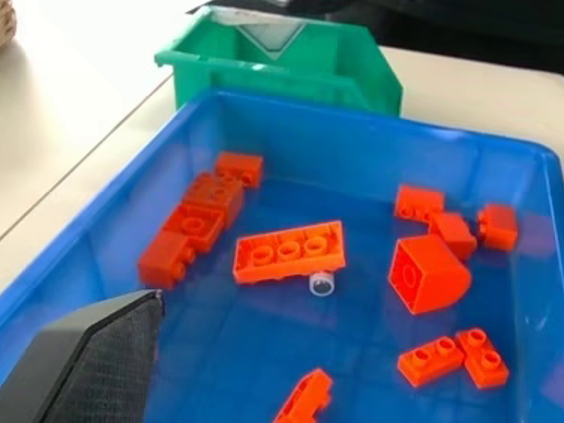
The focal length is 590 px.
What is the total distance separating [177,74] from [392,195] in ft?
0.540

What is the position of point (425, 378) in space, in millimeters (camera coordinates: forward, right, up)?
(265, 66, -78)

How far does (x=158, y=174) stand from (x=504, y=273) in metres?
0.203

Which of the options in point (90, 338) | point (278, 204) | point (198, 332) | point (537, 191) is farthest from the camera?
point (278, 204)

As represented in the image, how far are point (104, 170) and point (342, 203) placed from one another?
16.6 centimetres

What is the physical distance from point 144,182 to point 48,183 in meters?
0.122

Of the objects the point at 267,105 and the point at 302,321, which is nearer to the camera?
the point at 302,321

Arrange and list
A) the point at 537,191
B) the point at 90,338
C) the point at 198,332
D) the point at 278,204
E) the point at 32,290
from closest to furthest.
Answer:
the point at 90,338
the point at 32,290
the point at 198,332
the point at 537,191
the point at 278,204

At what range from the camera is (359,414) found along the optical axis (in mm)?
253

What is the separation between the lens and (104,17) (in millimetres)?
687

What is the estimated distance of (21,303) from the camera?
22.7 cm

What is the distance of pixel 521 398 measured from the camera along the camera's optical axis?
0.255 meters

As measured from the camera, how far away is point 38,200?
0.387 m

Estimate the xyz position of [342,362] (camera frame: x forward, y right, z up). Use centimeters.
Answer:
(27.7, 2.9, -7.3)

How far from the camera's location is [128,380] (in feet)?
0.278

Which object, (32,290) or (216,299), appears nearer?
(32,290)

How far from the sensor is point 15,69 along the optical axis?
0.551 meters

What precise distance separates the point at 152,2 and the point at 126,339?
717 mm

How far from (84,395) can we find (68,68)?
546mm

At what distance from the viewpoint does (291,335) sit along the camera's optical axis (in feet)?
0.952

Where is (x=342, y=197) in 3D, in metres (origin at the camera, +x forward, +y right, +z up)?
(0.395, 0.040, 0.008)

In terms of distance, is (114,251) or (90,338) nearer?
(90,338)

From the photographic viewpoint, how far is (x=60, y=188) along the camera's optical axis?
39.9 centimetres
